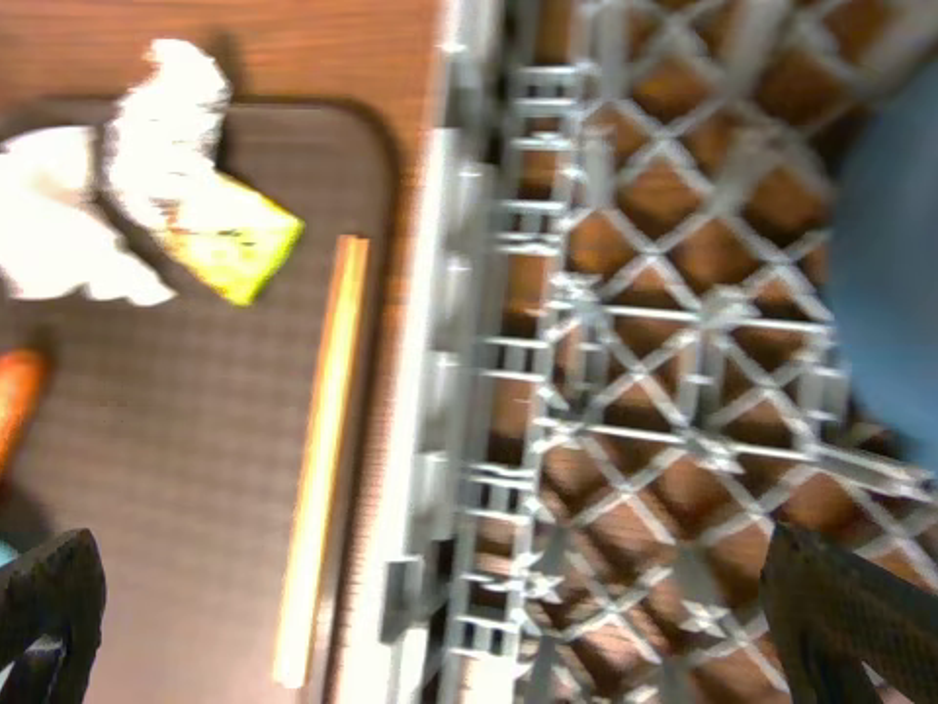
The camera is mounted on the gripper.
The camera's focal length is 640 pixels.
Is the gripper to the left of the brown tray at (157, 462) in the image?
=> no
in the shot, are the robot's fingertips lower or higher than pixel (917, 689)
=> higher
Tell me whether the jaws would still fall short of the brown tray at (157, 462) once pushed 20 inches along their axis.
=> no
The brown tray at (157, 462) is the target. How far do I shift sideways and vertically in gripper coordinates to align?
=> left 6.5 inches, down 5.6 inches
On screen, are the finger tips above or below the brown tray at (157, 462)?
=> below
